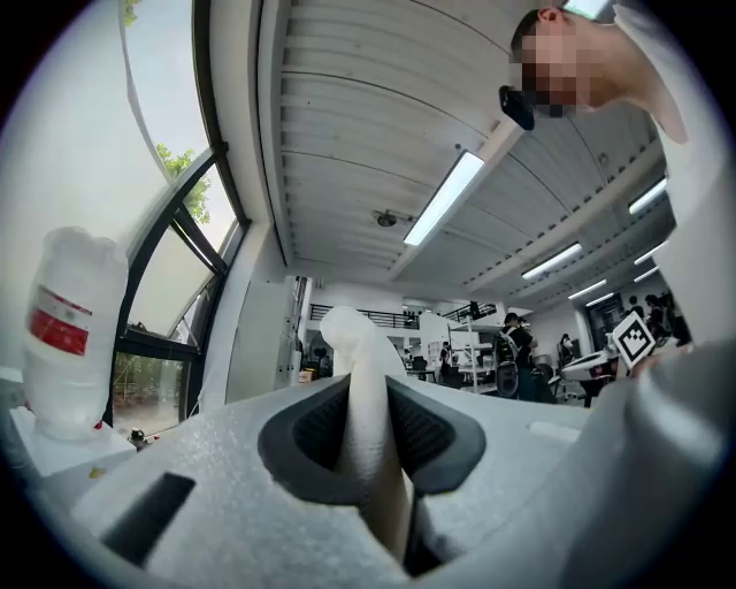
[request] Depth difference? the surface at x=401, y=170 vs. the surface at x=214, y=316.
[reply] 0.2 metres
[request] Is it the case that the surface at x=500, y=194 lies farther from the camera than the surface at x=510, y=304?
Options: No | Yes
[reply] No
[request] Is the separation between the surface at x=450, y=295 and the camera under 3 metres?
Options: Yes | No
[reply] No
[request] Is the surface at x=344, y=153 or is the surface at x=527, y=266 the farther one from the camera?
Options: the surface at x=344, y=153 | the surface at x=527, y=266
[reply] the surface at x=527, y=266
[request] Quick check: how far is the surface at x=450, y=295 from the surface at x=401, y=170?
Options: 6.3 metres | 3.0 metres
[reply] 3.0 metres
